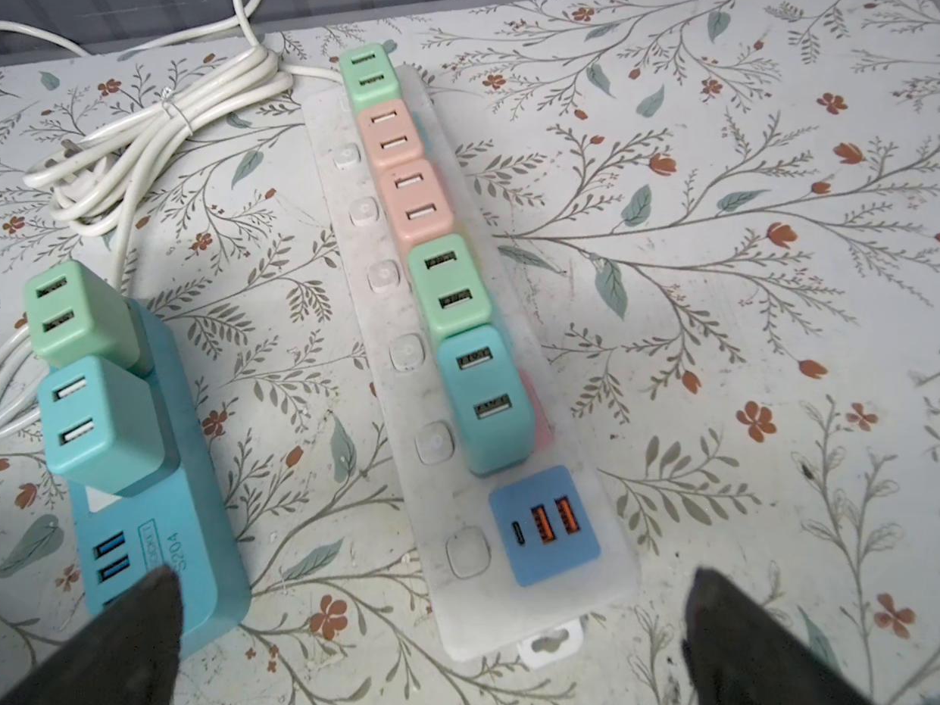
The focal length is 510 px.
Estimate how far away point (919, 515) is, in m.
0.213
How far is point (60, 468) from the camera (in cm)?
18.2
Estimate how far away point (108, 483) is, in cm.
20.0
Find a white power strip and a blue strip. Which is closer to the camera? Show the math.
White power strip: at (560, 594), depth ≈ 18.7 cm
Blue strip: at (213, 554), depth ≈ 21.0 cm
Compare the depths: 18.7 < 21.0
Answer: white power strip
